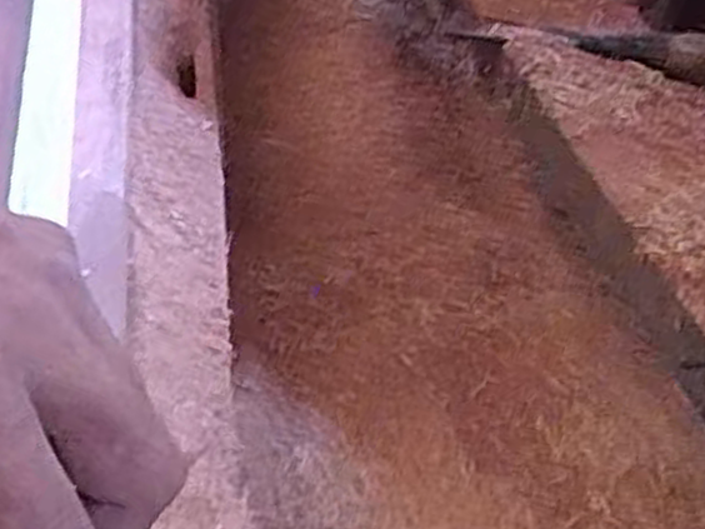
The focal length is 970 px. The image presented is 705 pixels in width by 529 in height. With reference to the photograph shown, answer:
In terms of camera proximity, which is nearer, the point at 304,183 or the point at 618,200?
the point at 618,200

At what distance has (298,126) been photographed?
112.8 centimetres

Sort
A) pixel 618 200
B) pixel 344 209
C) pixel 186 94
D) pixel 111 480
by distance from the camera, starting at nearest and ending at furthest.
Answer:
pixel 111 480
pixel 618 200
pixel 186 94
pixel 344 209

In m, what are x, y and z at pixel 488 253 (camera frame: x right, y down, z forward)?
(0.137, -0.011, 0.981)

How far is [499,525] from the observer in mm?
676

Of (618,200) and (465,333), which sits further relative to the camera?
(465,333)

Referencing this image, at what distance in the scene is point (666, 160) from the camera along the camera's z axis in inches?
26.05

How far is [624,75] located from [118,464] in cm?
59.2

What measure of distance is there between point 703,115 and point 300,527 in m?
0.416

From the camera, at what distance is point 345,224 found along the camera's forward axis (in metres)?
1.010

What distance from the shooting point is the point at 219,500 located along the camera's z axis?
0.542m

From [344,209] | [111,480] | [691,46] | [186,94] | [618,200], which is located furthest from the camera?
[344,209]

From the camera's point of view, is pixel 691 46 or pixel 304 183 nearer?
pixel 691 46

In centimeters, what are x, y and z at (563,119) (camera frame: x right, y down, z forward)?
(15.5, -10.7, 71.6)

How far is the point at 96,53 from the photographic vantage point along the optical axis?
0.715 m

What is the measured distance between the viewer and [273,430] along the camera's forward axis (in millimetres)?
802

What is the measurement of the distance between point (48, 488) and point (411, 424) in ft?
2.142

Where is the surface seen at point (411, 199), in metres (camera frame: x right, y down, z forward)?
(0.064, -0.070, 1.047)

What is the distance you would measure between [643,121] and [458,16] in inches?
8.70

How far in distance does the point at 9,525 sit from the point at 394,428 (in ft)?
2.145

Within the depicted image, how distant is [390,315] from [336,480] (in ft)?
0.745

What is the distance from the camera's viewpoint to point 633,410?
0.796 m

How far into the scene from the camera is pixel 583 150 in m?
0.691
